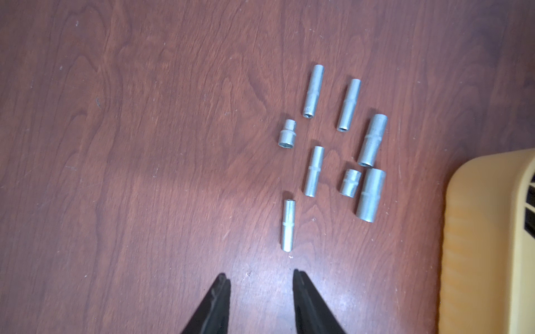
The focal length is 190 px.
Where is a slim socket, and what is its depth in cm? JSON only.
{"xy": [377, 123], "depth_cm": 18.4}
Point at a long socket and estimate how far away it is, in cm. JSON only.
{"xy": [315, 168], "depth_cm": 18.3}
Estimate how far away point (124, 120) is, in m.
0.181
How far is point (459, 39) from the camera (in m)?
0.201
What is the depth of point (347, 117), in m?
0.185
